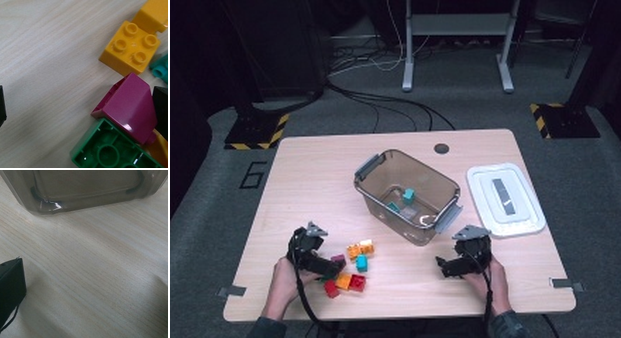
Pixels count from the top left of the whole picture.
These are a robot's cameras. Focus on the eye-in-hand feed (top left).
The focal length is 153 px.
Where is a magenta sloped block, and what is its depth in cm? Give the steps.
Pixel: (129, 106)
Opposite edges: (121, 129), (148, 84)
Size in pixels = √((148 - 121)² + (129 - 84)²) = 52 px
Physical size ≈ 3.0 cm
Depth = focal length · physical size / size in pixels = 153 · 3.0 / 52 = 8.8 cm
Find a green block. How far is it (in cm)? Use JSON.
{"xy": [105, 148], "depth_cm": 7.9}
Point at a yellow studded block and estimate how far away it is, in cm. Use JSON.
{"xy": [129, 47], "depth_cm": 11.1}
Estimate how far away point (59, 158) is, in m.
0.108
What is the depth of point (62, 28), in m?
0.136
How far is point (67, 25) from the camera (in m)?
0.137
